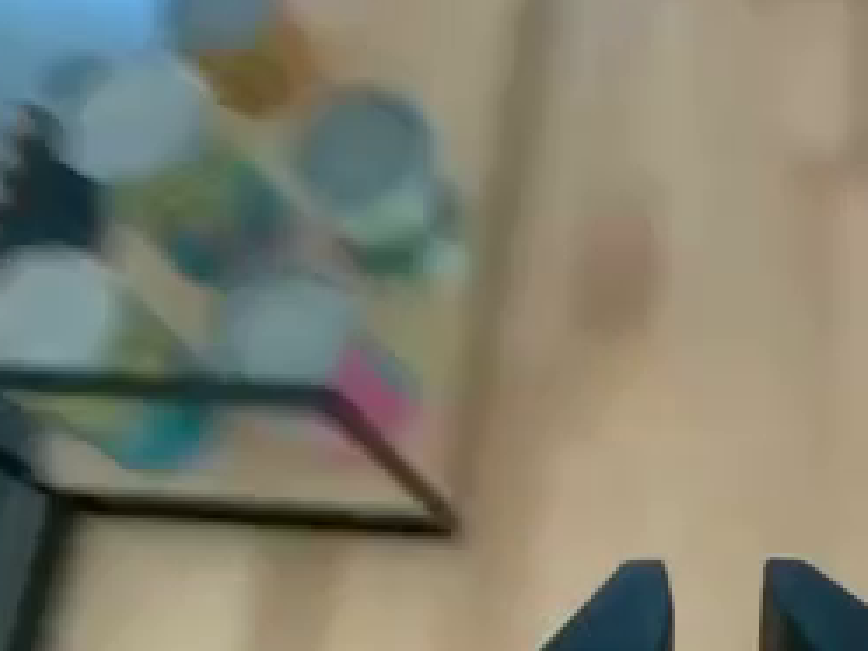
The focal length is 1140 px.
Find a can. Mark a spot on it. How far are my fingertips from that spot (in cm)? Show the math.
Where the fingertips would meet: pixel (707, 609), depth: about 11.0 cm
Can: pixel (197, 201), depth: about 51.6 cm
Forward = object depth - fingertip depth = 51.6 - 11.0 = 40.6 cm
Right of the fingertips: about -19.4 cm
Down from the fingertips: about -11.5 cm
Total distance = sqrt(forward^2 + right^2 + down^2) = sqrt(40.6^2 + (-19.4)^2 + (-11.5)^2) = 46.4 cm
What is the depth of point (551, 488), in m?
0.559
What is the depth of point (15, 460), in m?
0.550
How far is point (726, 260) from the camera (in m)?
0.594
